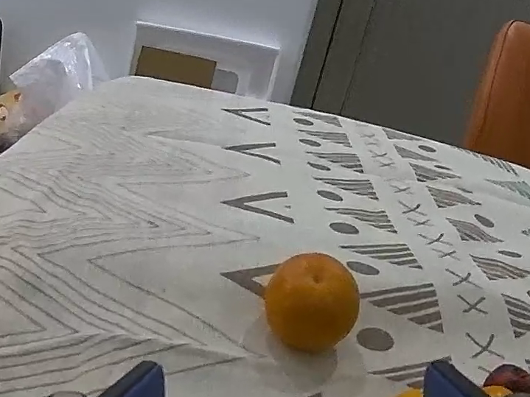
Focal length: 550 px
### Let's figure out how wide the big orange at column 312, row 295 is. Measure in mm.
41 mm.

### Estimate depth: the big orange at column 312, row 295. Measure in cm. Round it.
22 cm.

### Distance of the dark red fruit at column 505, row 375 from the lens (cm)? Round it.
23 cm.

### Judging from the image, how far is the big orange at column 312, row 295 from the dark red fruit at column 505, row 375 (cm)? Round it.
10 cm.

